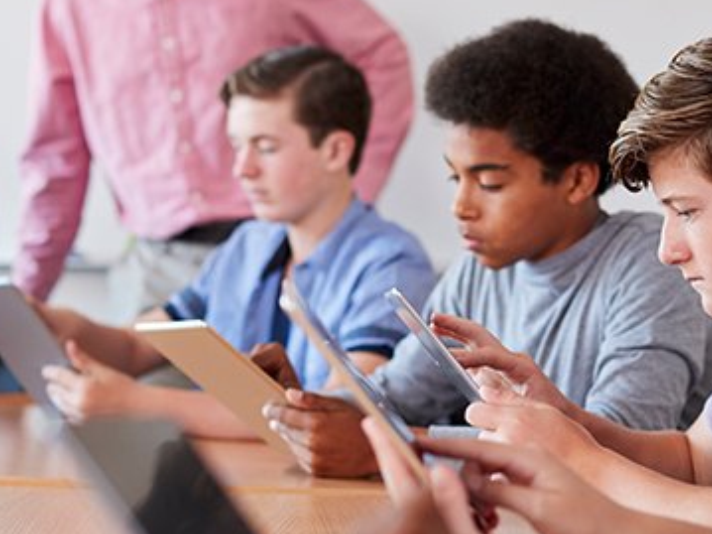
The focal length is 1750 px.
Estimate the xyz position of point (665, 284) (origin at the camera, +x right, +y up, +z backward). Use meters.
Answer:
(0.39, -0.02, -2.21)

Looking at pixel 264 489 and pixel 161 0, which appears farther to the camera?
pixel 161 0

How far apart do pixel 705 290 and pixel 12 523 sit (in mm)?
723

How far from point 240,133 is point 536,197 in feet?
2.39

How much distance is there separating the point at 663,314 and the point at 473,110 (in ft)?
1.33

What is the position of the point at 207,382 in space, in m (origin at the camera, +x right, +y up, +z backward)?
(-0.18, -0.14, -2.12)

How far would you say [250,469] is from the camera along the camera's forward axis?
2.10 metres

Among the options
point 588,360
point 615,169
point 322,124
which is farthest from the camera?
point 322,124

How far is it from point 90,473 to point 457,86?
1676mm

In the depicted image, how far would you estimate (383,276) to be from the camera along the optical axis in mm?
2682

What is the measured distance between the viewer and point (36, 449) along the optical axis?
91.3 inches

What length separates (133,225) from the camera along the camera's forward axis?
3719mm

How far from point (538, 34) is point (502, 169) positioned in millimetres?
233

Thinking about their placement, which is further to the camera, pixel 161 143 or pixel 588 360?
pixel 161 143

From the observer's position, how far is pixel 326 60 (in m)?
3.00

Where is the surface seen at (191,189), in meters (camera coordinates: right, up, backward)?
(-0.33, 0.16, -3.61)

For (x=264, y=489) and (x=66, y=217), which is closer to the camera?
(x=264, y=489)

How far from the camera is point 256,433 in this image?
2266 mm

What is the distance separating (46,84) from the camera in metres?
3.81

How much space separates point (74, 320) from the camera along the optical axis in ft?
10.00

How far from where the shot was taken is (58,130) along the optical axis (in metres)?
3.85

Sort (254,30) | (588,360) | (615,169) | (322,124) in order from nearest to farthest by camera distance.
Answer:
(615,169) → (588,360) → (322,124) → (254,30)

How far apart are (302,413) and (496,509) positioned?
53 centimetres
